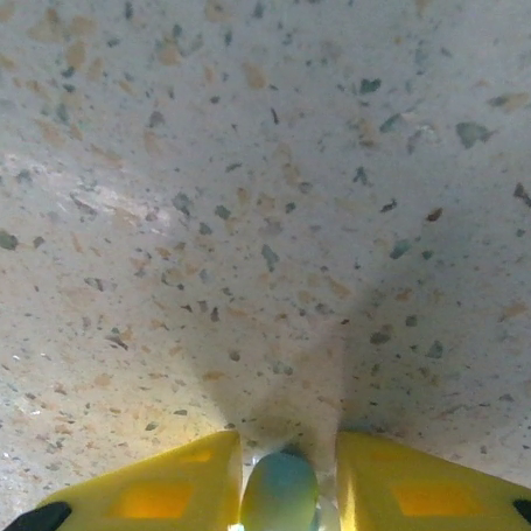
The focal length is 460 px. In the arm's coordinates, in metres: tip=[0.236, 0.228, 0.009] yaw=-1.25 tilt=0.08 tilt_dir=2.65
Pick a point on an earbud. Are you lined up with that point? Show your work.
Earbud: pixel (278, 508)
Spot straight below the gripper: (288, 454)
Gap right in the picture ~ -0.001 m
Gap up in the picture ~ 0.000 m
Picture right, in the arm's axes = (cos(yaw), sin(yaw)) = (cos(-1.25), sin(-1.25)) = (0.315, -0.949)
Picture up, in the arm's axes = (-sin(yaw), cos(yaw)) = (0.949, 0.315)
Move = gap right * picture right + gap up * picture up = -0.001 * (0.315, -0.949) + 0.000 * (0.949, 0.315) = (0.000, 0.001) m
Goal = tip + move = (0.236, 0.228) + (0.000, 0.001) = (0.236, 0.229) m
Length of the move = sqrt(0.000**2 + 0.001**2) = 0.001 m
Lined up (within 0.02 m)? 0.001 < 0.02, so yes
